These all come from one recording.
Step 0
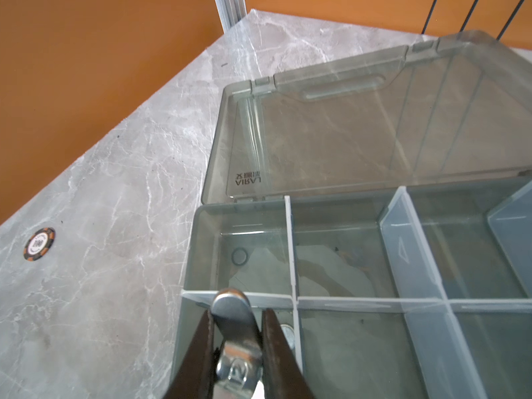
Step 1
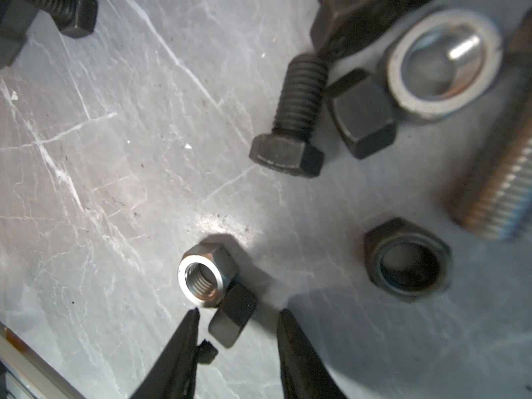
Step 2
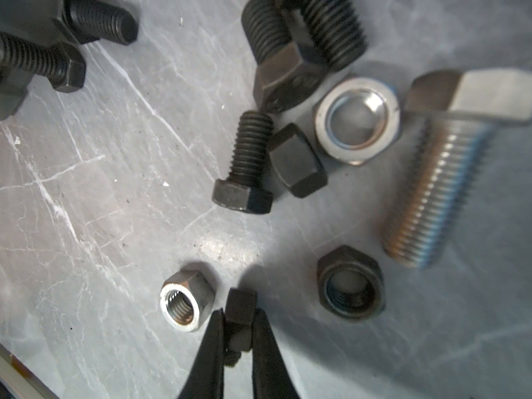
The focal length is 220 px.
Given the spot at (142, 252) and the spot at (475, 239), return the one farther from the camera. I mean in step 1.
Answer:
the spot at (142, 252)
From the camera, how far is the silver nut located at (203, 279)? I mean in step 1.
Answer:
~102 mm
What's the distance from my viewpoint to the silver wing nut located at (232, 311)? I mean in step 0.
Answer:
~86 mm
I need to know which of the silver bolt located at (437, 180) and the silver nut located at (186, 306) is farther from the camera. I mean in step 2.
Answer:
the silver nut
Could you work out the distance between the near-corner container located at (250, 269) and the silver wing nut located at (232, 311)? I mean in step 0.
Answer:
~113 mm
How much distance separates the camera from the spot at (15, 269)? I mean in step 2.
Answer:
~166 mm
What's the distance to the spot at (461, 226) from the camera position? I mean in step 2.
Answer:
~79 mm
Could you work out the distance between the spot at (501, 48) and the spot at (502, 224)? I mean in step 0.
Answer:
~193 mm
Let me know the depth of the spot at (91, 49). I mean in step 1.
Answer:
~102 mm
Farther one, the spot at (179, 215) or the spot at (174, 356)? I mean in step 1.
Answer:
the spot at (179, 215)
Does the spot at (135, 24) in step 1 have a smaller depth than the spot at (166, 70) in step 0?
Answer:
yep
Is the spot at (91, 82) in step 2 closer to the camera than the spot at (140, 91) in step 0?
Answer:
yep
